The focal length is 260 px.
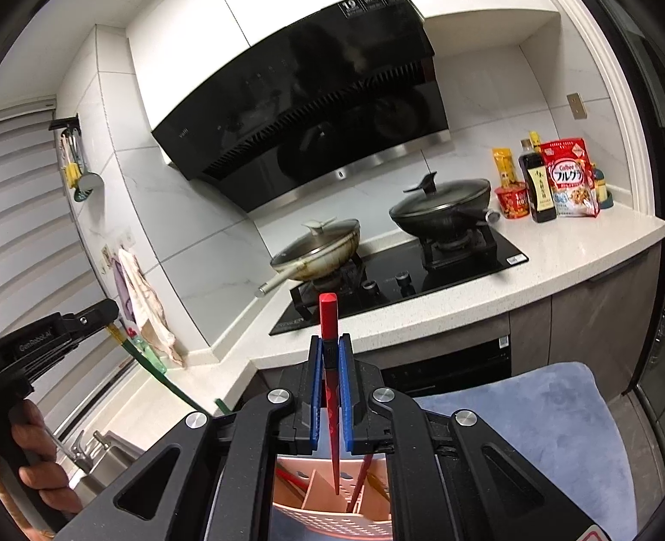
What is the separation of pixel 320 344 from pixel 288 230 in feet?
3.60

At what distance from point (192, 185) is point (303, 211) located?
47.9cm

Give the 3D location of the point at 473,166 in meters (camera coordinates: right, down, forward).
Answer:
(0.558, -0.416, 0.890)

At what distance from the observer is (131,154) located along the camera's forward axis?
61.3 centimetres

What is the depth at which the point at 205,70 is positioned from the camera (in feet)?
1.86

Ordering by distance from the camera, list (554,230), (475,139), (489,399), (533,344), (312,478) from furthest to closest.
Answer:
(475,139) → (554,230) → (533,344) → (489,399) → (312,478)

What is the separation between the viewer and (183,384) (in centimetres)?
70.2

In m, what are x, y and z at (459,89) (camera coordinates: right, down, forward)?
(0.495, -0.709, 0.774)

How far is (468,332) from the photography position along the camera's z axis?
0.53 metres

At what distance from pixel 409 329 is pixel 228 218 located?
2.736 feet

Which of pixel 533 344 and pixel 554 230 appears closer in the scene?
pixel 533 344

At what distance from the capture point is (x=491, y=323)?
1.691 feet

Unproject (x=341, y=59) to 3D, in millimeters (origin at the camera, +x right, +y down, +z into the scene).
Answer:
(24, -564, 543)

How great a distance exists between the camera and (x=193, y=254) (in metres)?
0.80

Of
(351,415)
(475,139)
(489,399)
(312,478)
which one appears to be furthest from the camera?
(475,139)

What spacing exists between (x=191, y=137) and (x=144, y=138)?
0.20m

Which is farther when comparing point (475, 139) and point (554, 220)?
point (475, 139)

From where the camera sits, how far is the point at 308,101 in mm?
644

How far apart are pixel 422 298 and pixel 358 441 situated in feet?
1.94

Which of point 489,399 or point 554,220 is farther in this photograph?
point 554,220

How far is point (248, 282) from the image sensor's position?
1.03 meters

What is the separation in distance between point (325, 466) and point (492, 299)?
45.1cm

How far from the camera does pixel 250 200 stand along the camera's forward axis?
105.1 centimetres
